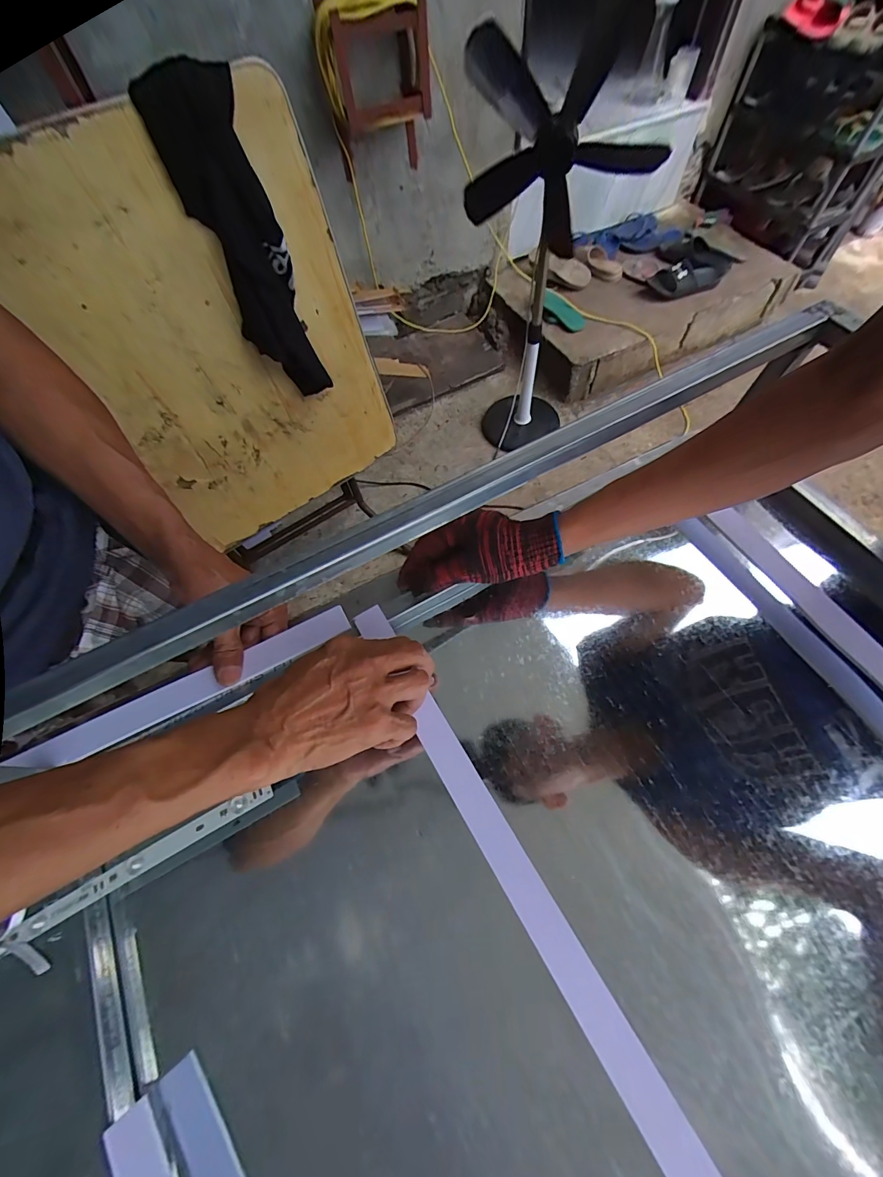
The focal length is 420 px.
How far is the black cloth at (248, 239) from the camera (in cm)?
64.6
